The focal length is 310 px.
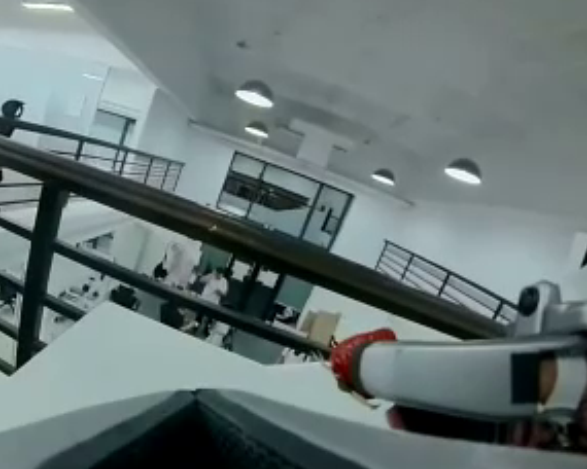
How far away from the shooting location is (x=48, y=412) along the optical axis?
0.272 m

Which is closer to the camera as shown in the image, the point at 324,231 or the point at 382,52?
the point at 382,52

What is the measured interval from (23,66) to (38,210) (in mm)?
6409

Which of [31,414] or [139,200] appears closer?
[31,414]

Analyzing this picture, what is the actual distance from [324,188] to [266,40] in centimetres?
464.3

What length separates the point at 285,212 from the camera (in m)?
8.791

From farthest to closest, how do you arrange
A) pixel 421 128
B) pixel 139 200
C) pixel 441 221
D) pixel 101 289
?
pixel 441 221 → pixel 421 128 → pixel 101 289 → pixel 139 200

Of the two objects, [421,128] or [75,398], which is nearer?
[75,398]

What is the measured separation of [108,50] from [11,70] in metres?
2.133

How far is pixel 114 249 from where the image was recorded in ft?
24.210

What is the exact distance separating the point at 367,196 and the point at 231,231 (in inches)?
339.56

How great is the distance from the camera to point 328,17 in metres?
3.894

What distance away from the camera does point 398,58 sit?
4.401 metres

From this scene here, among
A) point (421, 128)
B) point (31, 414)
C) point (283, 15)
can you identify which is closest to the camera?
point (31, 414)

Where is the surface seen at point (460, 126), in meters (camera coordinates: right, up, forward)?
(3.108, 1.927, 5.639)

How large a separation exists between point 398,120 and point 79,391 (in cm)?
682.8

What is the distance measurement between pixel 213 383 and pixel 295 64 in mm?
5745

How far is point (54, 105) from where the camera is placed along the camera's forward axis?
4439 mm

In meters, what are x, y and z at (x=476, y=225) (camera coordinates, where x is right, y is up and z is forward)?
(4.189, 0.221, 7.132)

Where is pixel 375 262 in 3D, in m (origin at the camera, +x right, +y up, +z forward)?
(2.406, -0.792, 9.390)

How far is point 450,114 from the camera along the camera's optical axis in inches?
211.30

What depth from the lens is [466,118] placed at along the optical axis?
530.0 cm

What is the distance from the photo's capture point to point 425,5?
10.650 feet
